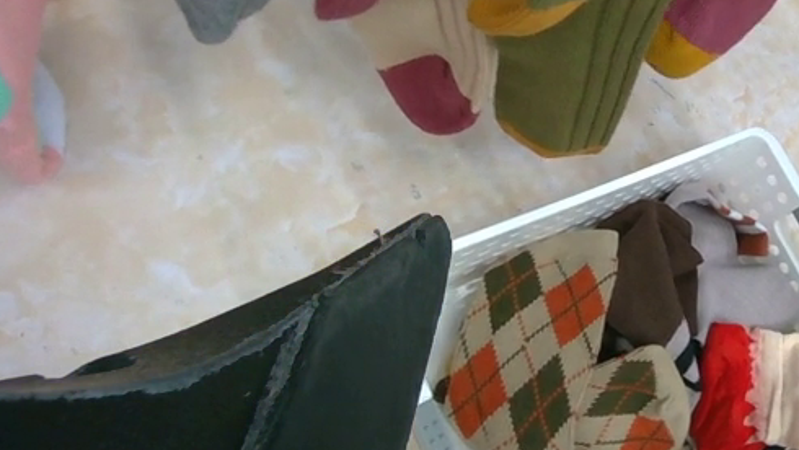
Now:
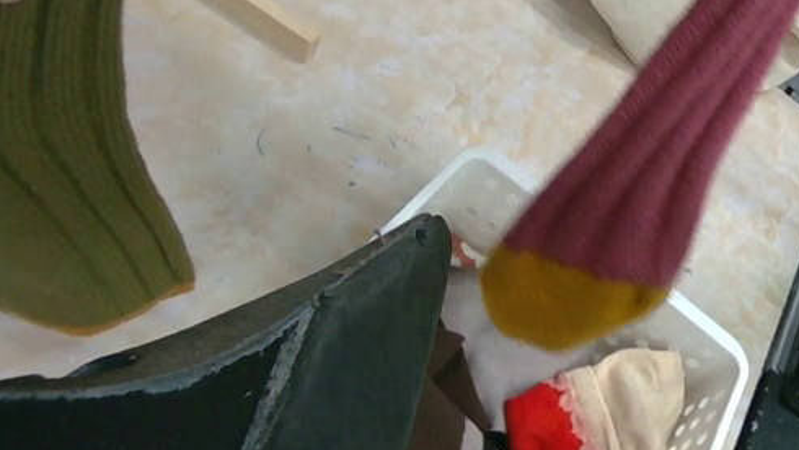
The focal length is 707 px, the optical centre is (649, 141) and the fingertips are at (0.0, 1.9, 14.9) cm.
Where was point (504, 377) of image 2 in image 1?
[718, 305]
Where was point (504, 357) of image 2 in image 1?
[722, 291]
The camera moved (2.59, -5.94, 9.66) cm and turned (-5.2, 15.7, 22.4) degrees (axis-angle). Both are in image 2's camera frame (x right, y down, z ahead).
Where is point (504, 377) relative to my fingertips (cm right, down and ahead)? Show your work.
Same point in image 1: (718, 305)
Lens distortion: small
With the camera's turn undone = (718, 305) rotated by (5.2, -15.7, -22.4) degrees = (573, 239)
Parallax in y = 239 - 377 = -138 px
Pixels from centre = 239 - 141 = 98 px
Depth = (focal length * move down - pixels from centre * move ahead) / parallax = (707 * (-5.94) - 98 * 9.66) / (-138) = (-4199.58 - 946.68) / (-138) = -5146.26 / (-138) = 37.3 cm
Right of the camera = (x - centre x) * depth / focal length = (504 - 649) * 37.3 / 707 = -7.6 cm
Down from the camera = (y - centre y) * depth / focal length = (377 - 141) * 37.3 / 707 = 12.5 cm
From the fingertips = (right, down, depth) - fingertips = (-7.6, 12.5, 37.3) - (0.0, 1.9, 14.9) = (-7.6, 10.6, 22.4) cm
If I closed now, would that point be between the fingertips? no
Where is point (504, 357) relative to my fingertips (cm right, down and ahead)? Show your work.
Same point in image 1: (722, 291)
Lens distortion: small
With the camera's turn undone = (722, 291) rotated by (5.2, -15.7, -22.4) degrees = (571, 225)
Parallax in y = 225 - 357 = -132 px
Pixels from centre = 225 - 141 = 84 px
Depth = (focal length * move down - pixels from centre * move ahead) / parallax = (707 * (-5.94) - 84 * 9.66) / (-132) = (-4199.58 - 811.44) / (-132) = -5011.02 / (-132) = 38.0 cm
Right of the camera = (x - centre x) * depth / focal length = (504 - 649) * 38.0 / 707 = -7.8 cm
Down from the camera = (y - centre y) * depth / focal length = (357 - 141) * 38.0 / 707 = 11.6 cm
From the fingertips = (right, down, depth) - fingertips = (-7.8, 11.6, 38.0) - (0.0, 1.9, 14.9) = (-7.8, 9.7, 23.1) cm
If I closed now, would that point be between the fingertips? no
